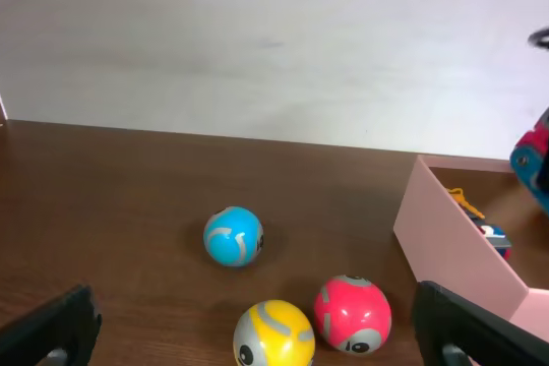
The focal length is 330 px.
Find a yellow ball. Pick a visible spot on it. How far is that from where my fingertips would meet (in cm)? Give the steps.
Where the fingertips would meet: at (254, 300), depth ~ 9.5 cm
Yellow ball: at (273, 342), depth ~ 21.8 cm
Ahead = object depth - fingertip depth = 21.8 - 9.5 = 12.3 cm
Right of the fingertips ~ 1.2 cm
Down from the fingertips ~ 7.1 cm
Total distance = sqrt(ahead**2 + right**2 + down**2) = sqrt(12.3**2 + 1.2**2 + 7.1**2) = 14.3 cm
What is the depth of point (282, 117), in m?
0.62
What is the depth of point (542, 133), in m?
0.28
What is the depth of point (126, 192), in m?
0.46
